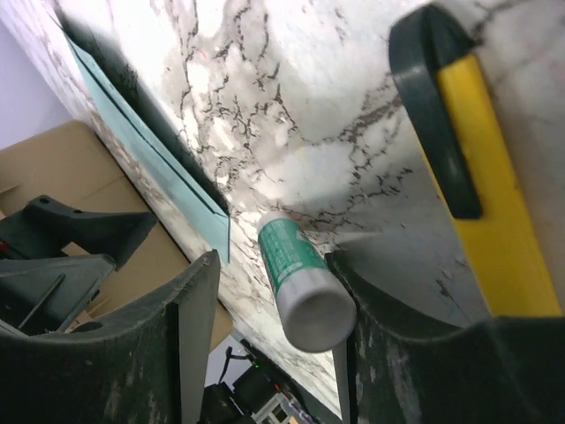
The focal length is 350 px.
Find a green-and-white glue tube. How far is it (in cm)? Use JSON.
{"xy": [316, 308], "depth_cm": 9.8}
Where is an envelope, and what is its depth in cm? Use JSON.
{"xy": [200, 211], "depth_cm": 27.8}
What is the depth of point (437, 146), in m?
0.063
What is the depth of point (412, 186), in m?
0.089
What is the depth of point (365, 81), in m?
0.080
